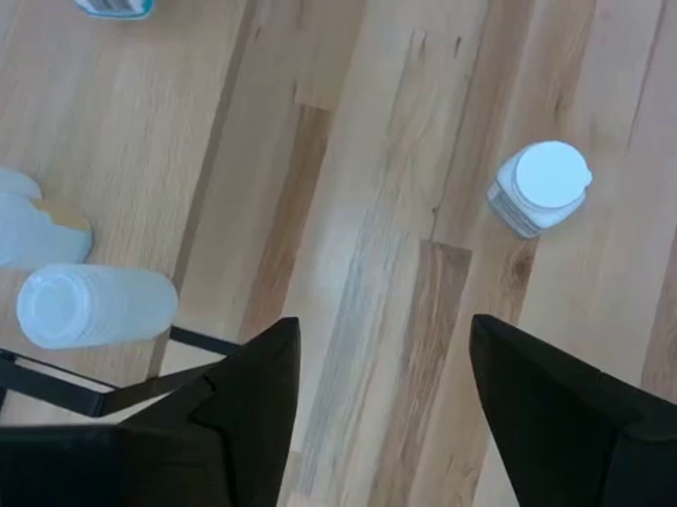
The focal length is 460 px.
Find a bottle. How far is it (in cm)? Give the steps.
Pixel: (89, 304)
Edge pixels: (17, 307), (177, 307)
Span in pixels = 177 - 17 = 160 px
Actual span ≈ 6.7 cm
Distance = focal length · actual span / span in pixels = 460 · 6.7 / 160 = 19.3 cm
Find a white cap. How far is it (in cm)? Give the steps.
Pixel: (553, 176)
Edge pixels: (525, 149), (575, 199)
Span in pixels = √((575 - 525)² + (199 - 149)²) = 71 px
Actual span ≈ 4.0 cm
Distance = focal length · actual span / span in pixels = 460 · 4.0 / 71 = 25.9 cm
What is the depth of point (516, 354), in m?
0.083
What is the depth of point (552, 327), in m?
0.332
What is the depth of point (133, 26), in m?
0.240
